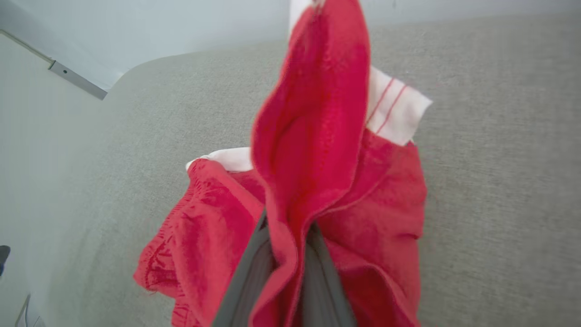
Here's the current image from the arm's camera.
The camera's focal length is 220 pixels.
Query: Does the gap between the lens and the spot at pixel (470,266) exceed 200 millimeters? (yes/no)
Result: No.
Query: Does the gap between the lens and the spot at pixel (159,171) exceed 200 millimeters? (yes/no)
Result: Yes.
Query: Does the gap between the lens and the spot at pixel (175,193) exceed 110 millimeters? (yes/no)
Result: Yes.
Query: Does the gap between the lens and the spot at pixel (219,135) exceed 300 millimeters? (yes/no)
Result: No.
Query: Does the gap between the lens and the spot at pixel (158,103) exceed 180 millimeters? (yes/no)
Result: Yes.
Query: Does the gap between the lens and the spot at pixel (426,293) exceed 250 millimeters? (yes/no)
Result: No.
